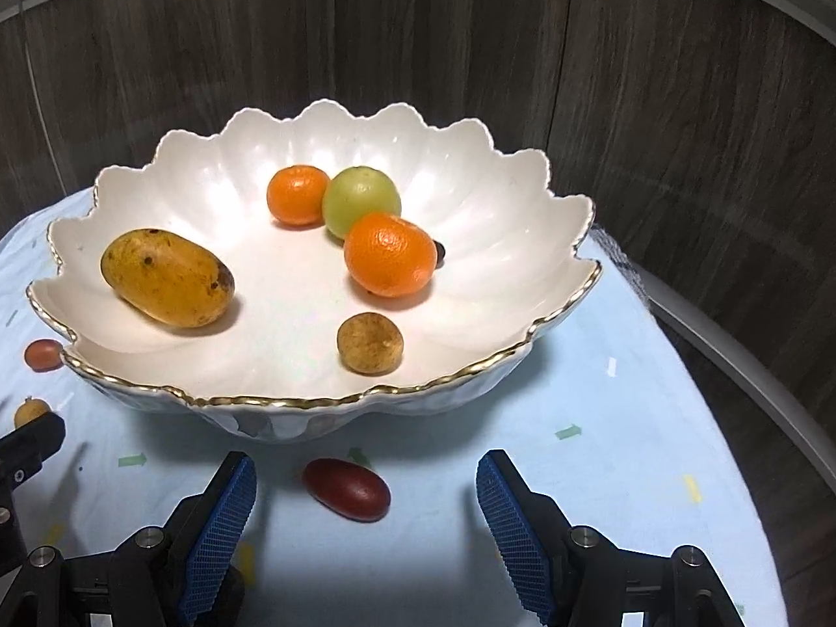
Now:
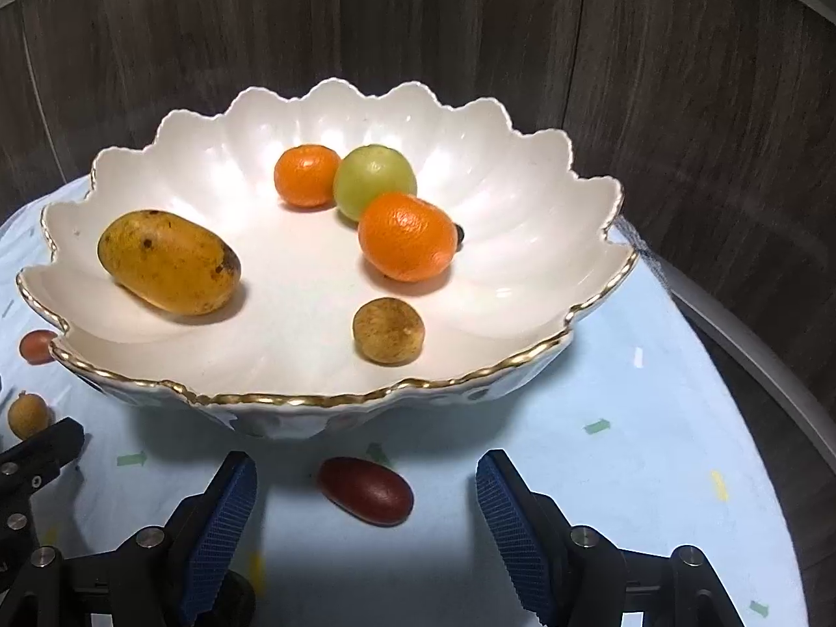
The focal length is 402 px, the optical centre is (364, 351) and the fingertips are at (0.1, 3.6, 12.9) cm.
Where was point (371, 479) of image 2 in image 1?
[351, 478]
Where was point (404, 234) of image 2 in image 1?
[385, 253]
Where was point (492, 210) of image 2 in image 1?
[472, 228]
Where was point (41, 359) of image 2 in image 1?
[47, 366]
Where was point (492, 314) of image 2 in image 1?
[468, 327]
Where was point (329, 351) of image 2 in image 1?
[316, 362]
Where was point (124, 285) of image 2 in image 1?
[126, 299]
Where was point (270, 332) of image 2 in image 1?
[261, 344]
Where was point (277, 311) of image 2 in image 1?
[268, 325]
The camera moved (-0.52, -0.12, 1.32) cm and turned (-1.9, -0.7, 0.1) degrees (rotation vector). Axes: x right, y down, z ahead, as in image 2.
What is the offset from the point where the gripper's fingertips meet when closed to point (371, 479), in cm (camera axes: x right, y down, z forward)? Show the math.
Same point in image 1: (351, 478)
Lens distortion: small
With the camera's turn undone = (351, 478) rotated by (1.9, 0.7, -0.1) degrees = (356, 463)
Shift in y = 463 - 479 = -16 px
Pixels from centre = 463 - 351 = 112 px
Depth = (focal length * move down - pixels from centre * move ahead) / shift = (402 * (-0.12) - 112 * 1.32) / (-16) = (-48.24 - 147.84) / (-16) = -196.08 / (-16) = 12.3 cm
Right of the camera = (x - centre x) * depth / focal length = (371 - 364) * 12.3 / 402 = 0.2 cm
Down from the camera = (y - centre y) * depth / focal length = (479 - 351) * 12.3 / 402 = 3.9 cm
Offset = (right, down, depth) - fingertips = (0.2, 3.9, 12.3) - (0.1, 3.6, 12.9) = (0.1, 0.3, -0.6) cm
Between the fingers? yes
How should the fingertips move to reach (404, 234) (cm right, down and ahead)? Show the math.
Same point in image 1: (385, 253)
Lens distortion: small
With the camera's turn undone = (385, 253) rotated by (1.9, 0.7, -0.1) degrees = (390, 239)
Shift in x = 390 - 404 = -14 px
Pixels from centre = 390 - 364 = 26 px
Depth = (focal length * move right - pixels from centre * move ahead) / shift = (402 * (-0.52) - 26 * 1.32) / (-14) = (-209.04 - 34.32) / (-14) = -243.36 / (-14) = 17.4 cm
Right of the camera ~ 1.8 cm
Down from the camera ~ -5.2 cm
Offset = (right, down, depth) - fingertips = (1.8, -5.2, 17.4) - (0.1, 3.6, 12.9) = (1.7, -8.8, 4.5) cm
Between the fingers? no
